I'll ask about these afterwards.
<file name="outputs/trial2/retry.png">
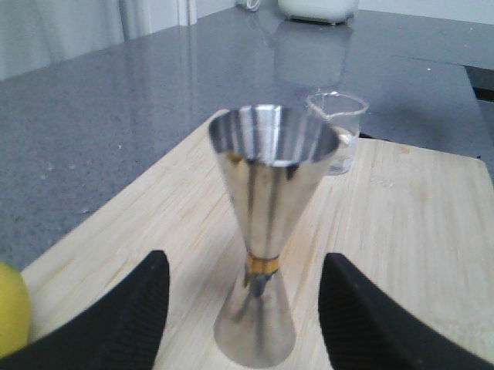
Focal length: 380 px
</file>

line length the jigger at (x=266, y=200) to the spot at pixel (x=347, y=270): 4.0 centimeters
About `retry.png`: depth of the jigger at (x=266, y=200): 13.2 centimeters
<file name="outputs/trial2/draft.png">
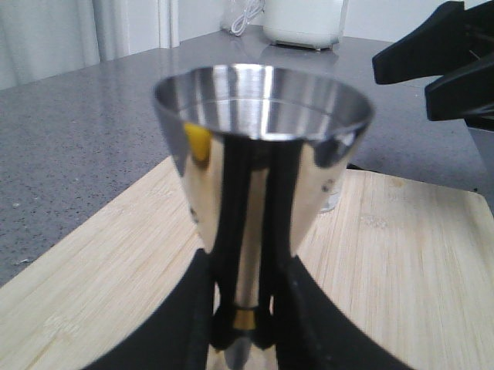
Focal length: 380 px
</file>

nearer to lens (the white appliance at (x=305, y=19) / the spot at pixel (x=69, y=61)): the spot at pixel (x=69, y=61)
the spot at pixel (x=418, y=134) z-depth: 51.2 centimeters
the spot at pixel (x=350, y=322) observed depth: 7.3 centimeters
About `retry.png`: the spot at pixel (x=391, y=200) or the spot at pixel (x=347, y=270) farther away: the spot at pixel (x=391, y=200)
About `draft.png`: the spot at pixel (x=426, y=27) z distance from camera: 27.0 centimeters
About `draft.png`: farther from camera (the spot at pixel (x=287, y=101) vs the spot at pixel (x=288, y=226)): the spot at pixel (x=287, y=101)
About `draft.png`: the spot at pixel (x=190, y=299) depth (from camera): 8.0 centimeters
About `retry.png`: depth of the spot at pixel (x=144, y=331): 9.0 centimeters
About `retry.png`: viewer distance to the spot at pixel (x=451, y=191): 31.9 centimeters
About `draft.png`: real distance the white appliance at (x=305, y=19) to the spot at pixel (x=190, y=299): 95.9 centimeters
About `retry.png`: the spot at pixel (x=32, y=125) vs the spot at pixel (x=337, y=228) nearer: the spot at pixel (x=337, y=228)
